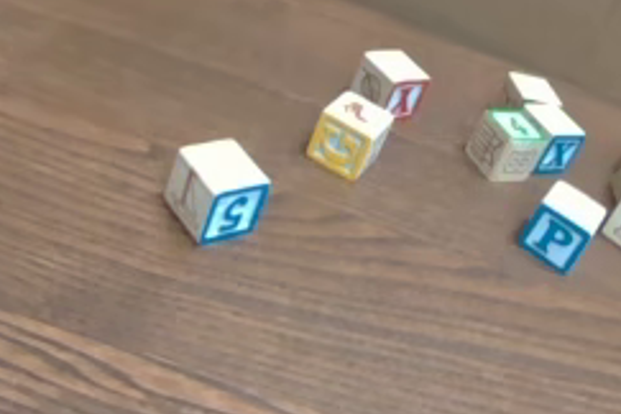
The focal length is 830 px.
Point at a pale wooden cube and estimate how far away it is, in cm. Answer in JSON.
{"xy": [218, 190], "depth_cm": 34.1}
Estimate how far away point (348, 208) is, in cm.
41.1
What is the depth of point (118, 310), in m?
0.309
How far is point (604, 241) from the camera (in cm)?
46.9
